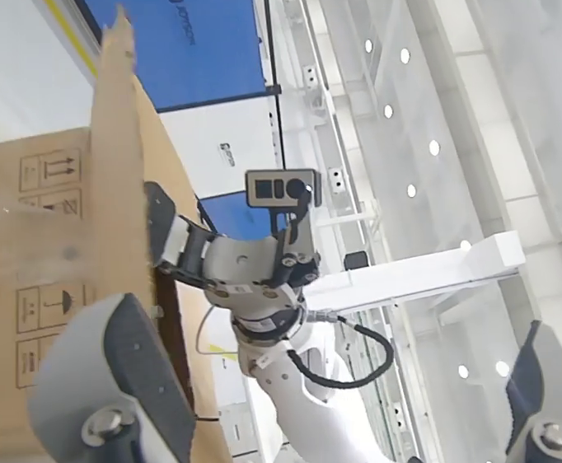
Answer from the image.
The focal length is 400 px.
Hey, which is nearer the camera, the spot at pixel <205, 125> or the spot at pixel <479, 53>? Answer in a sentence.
Looking at the spot at pixel <205, 125> and the spot at pixel <479, 53>, the camera sits closer to the spot at pixel <205, 125>.
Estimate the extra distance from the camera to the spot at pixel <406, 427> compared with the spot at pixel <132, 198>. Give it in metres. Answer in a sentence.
Seen from the camera, the spot at pixel <406, 427> lies further off than the spot at pixel <132, 198> by about 6.2 meters.
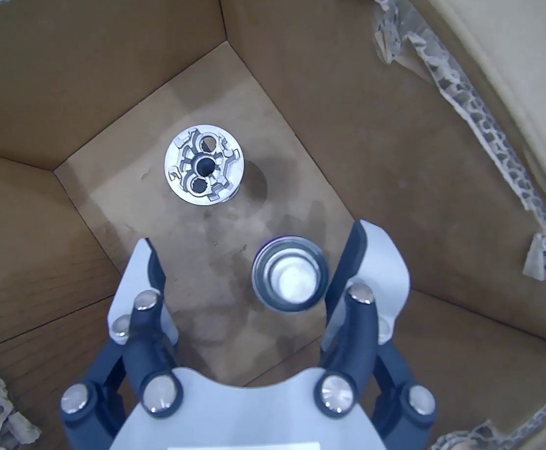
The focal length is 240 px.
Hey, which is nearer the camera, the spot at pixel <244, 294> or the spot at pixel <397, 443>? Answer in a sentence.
Looking at the spot at pixel <244, 294> and the spot at pixel <397, 443>, the camera sits closer to the spot at pixel <397, 443>.
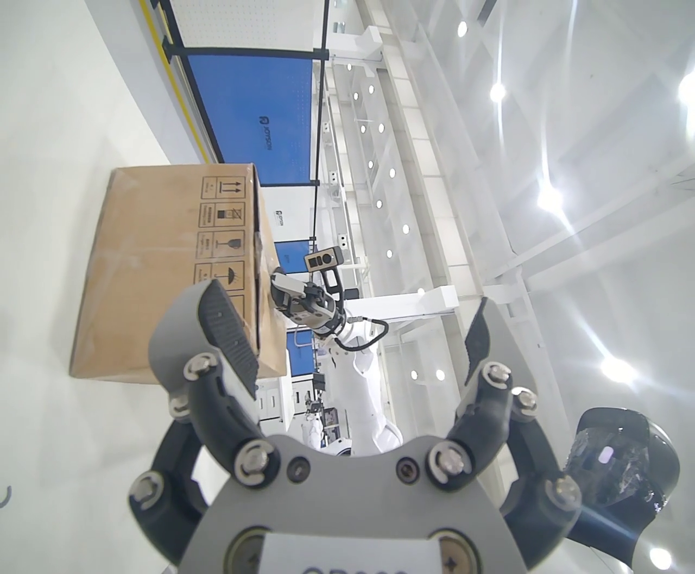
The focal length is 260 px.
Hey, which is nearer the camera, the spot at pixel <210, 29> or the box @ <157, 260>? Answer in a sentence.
Looking at the spot at pixel <210, 29> and the box @ <157, 260>, the camera sits closer to the box @ <157, 260>.
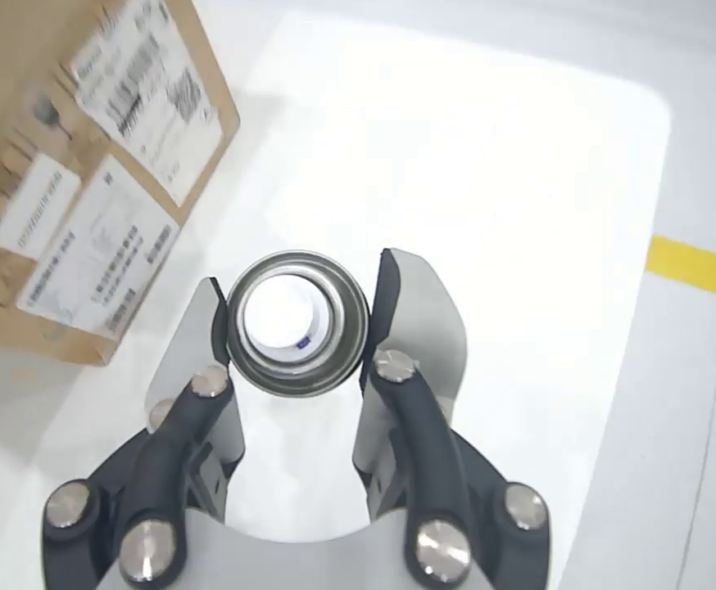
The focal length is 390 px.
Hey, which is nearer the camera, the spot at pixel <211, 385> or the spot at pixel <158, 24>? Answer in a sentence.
Looking at the spot at pixel <211, 385> and the spot at pixel <158, 24>, the camera sits closer to the spot at pixel <211, 385>.
